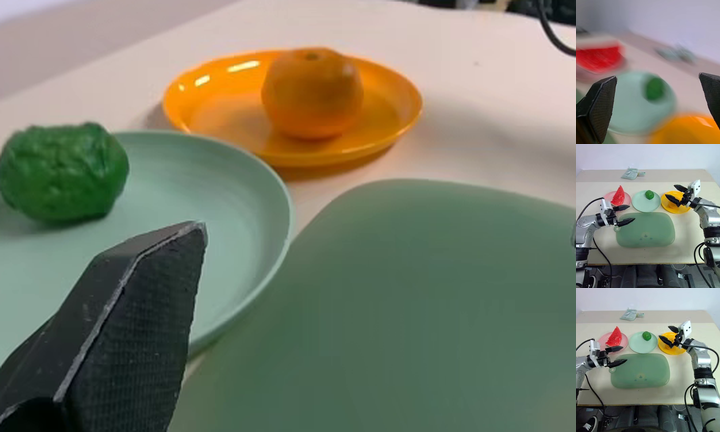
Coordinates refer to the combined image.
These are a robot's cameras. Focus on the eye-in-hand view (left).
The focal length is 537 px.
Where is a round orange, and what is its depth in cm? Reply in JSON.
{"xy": [311, 92], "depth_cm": 35.7}
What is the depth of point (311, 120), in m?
0.366
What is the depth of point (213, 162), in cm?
32.9
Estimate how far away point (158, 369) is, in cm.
7.8
